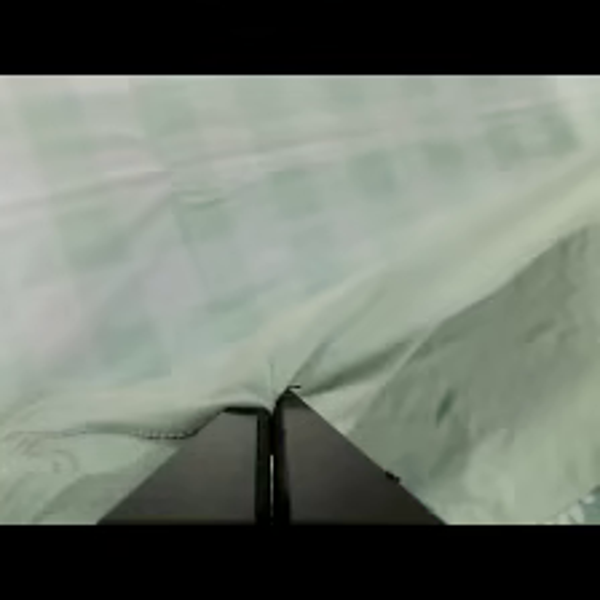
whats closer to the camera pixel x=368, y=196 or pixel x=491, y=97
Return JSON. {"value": "pixel x=368, y=196"}
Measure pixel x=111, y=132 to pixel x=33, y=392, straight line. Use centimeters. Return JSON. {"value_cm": 17.9}
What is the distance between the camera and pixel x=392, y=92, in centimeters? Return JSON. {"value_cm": 54.4}
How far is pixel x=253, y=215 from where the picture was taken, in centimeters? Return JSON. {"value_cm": 46.2}
